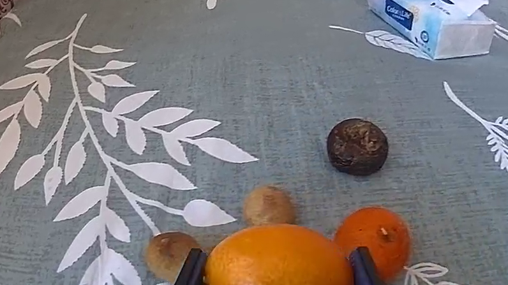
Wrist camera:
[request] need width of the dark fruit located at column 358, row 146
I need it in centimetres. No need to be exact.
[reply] Approximately 4 centimetres.
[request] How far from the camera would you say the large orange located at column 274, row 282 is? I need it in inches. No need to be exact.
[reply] Approximately 4 inches.
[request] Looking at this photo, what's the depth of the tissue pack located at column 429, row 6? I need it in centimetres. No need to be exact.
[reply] Approximately 35 centimetres.
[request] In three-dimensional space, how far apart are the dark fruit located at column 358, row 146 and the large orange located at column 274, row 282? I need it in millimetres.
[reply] Approximately 152 millimetres.
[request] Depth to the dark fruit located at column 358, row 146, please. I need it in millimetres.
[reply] Approximately 237 millimetres.
